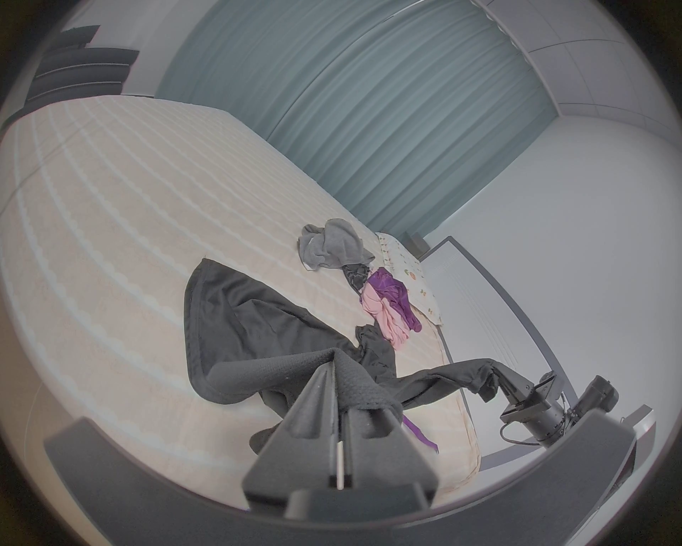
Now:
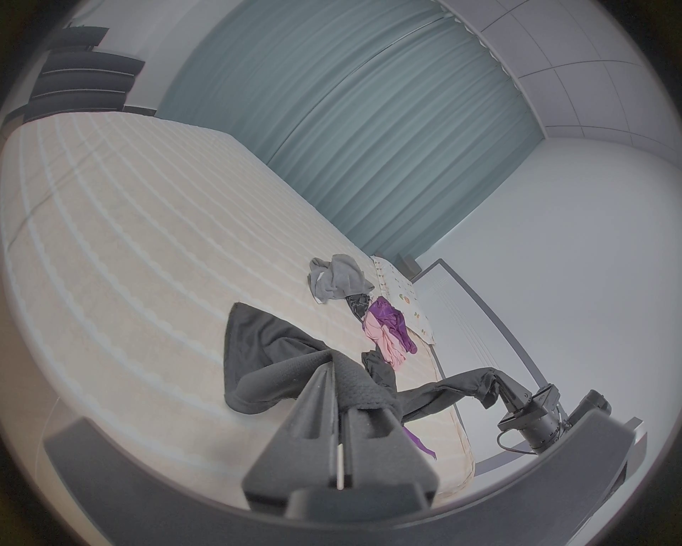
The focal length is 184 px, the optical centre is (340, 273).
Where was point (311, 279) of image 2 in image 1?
[300, 243]
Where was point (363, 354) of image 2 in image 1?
[358, 328]
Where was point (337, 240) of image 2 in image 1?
[337, 212]
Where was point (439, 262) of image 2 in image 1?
[448, 240]
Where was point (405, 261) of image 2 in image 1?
[412, 239]
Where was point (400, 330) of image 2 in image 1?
[403, 304]
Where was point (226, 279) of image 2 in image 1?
[197, 236]
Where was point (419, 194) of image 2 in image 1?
[427, 168]
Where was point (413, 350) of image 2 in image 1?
[418, 328]
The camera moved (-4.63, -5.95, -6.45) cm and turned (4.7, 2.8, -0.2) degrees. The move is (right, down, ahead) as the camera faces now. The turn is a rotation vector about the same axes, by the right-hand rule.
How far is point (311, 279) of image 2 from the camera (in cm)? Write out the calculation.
In image 1: (300, 243)
Lens distortion: small
Without the rotation = (300, 243) rotated by (-4.7, -2.8, 0.2) degrees = (291, 258)
Parallax in y = 258 − 279 = -21 px
Pixels from centre = 258 − 273 = -15 px
Depth = (focal length × move down − pixels from centre × move ahead) / parallax = (184 × (-5.95) − (-15) × (-6.45)) / (-21) = (-1094.8 − 96.75) / (-21) = -1191.55 / (-21) = 56.7 cm
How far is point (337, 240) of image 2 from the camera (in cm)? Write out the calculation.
In image 1: (337, 212)
Lens distortion: small
Without the rotation = (337, 212) rotated by (-4.7, -2.8, 0.2) degrees = (328, 228)
Parallax in y = 228 − 240 = -12 px
Pixels from centre = 228 − 273 = -45 px
Depth = (focal length × move down − pixels from centre × move ahead) / parallax = (184 × (-5.95) − (-45) × (-6.45)) / (-12) = (-1094.8 − 290.25) / (-12) = -1385.05 / (-12) = 115.4 cm
